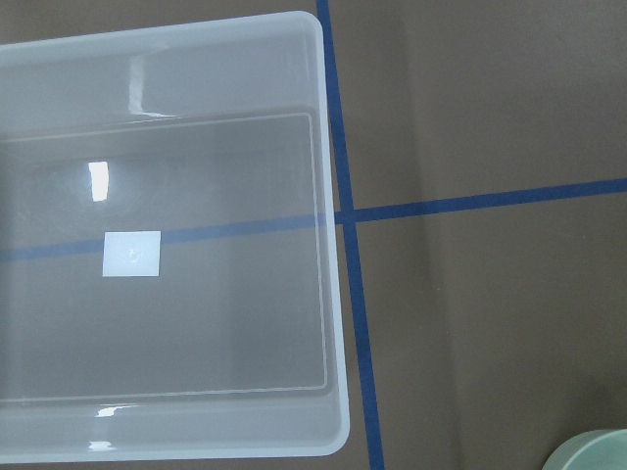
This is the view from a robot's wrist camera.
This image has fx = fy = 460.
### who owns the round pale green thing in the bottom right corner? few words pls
Can't tell from the photo

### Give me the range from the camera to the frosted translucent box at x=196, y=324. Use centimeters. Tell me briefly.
Estimated at 33.6 cm.

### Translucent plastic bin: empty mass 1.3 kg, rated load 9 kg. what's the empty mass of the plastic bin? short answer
1.3 kg

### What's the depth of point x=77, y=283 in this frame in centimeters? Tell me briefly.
About 34.8 cm from the camera.

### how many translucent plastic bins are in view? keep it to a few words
One bin

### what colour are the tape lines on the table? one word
Blue

